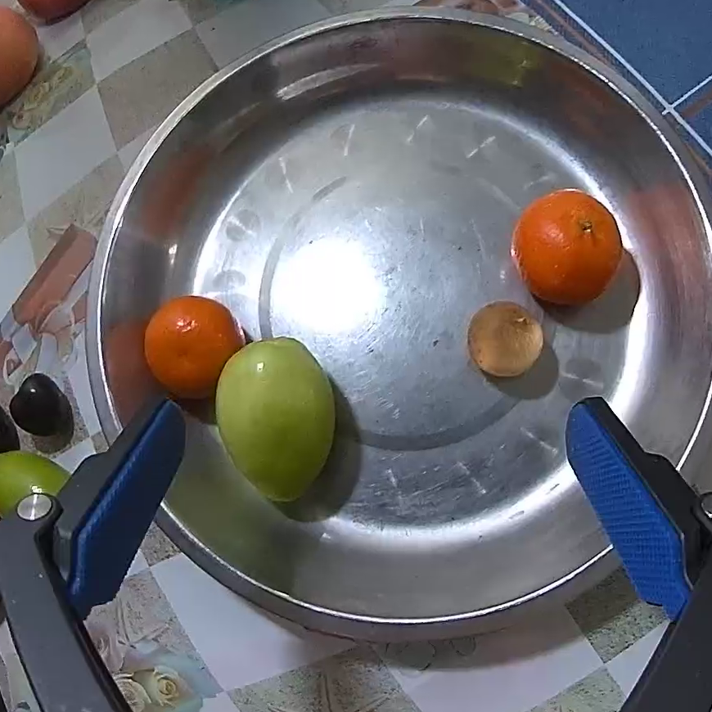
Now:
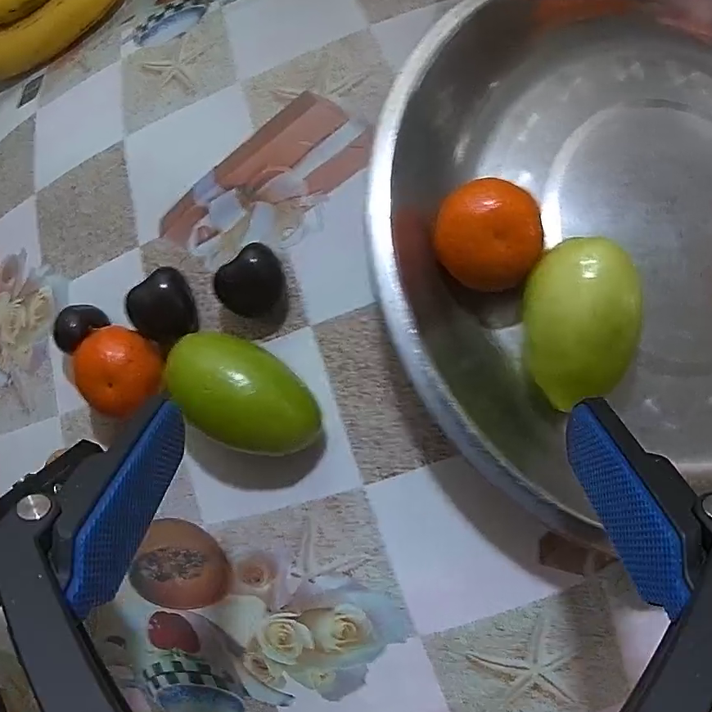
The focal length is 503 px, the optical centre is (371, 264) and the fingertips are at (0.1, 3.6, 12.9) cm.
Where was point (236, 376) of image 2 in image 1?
[31, 487]
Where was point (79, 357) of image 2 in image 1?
out of view
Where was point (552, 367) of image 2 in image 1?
[243, 465]
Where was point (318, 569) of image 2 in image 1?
[135, 637]
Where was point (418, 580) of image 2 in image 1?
[209, 645]
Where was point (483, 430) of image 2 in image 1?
[192, 525]
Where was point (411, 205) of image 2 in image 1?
[127, 330]
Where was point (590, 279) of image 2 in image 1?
[255, 384]
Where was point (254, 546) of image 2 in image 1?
[88, 620]
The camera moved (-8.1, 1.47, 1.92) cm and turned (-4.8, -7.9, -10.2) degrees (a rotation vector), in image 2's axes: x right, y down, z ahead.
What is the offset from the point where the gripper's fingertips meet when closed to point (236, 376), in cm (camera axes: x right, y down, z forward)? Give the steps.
In image 1: (31, 487)
Lens distortion: too large to triangulate
Depth by eye ≈ 14.8 cm
Right of the camera ≈ -4.2 cm
Down from the camera ≈ 3.5 cm
Offset = (right, down, depth) - fingertips = (-4.2, 3.5, 14.8) - (0.1, 3.6, 12.9) = (-4.3, -0.1, 1.9) cm
Is that point where the fingertips would close? no
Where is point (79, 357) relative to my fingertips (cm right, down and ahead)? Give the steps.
In image 1: out of view, so can't triangulate
Depth by eye ≈ 16.3 cm
Right of the camera ≈ -10.9 cm
Down from the camera ≈ 3.5 cm
Offset = (right, down, depth) - fingertips = (-10.9, 3.5, 16.3) - (0.1, 3.6, 12.9) = (-11.0, -0.1, 3.4) cm
Is that point where the fingertips would close? no
